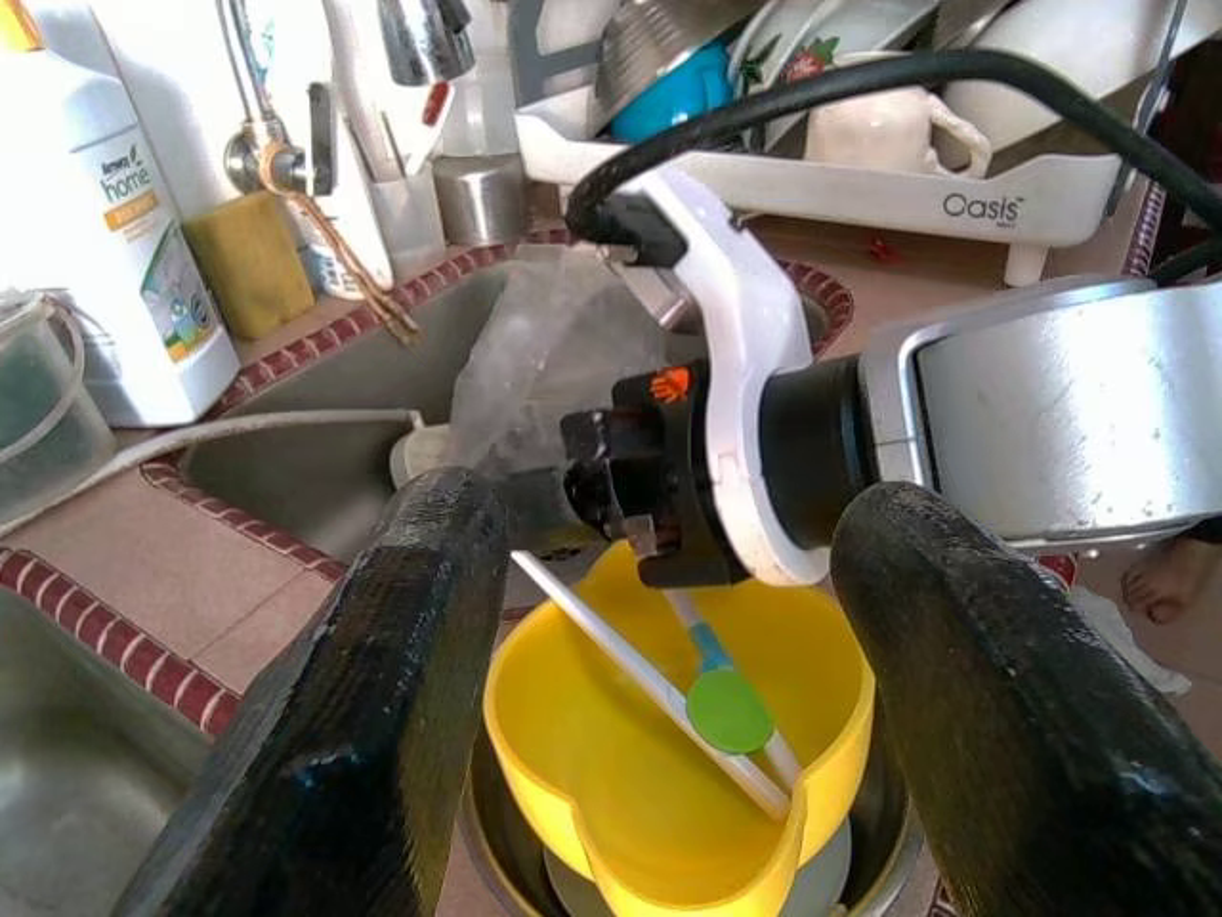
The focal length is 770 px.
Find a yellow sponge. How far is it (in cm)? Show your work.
Location: (243, 247)
Endpoints: (225, 206), (280, 323)
Size in pixels = sqrt((280 - 225)^2 + (323 - 206)^2) = 129 px
Real size: about 8.9 cm
Distance from the camera = focal length * real size / size in pixels = 770 * 8.9 / 129 = 53.1 cm
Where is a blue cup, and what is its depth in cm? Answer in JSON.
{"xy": [697, 86], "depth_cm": 67.7}
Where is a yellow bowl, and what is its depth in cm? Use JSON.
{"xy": [613, 788], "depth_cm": 22.5}
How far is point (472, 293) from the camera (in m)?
0.674
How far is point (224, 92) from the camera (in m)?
0.541
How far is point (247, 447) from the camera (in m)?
0.508
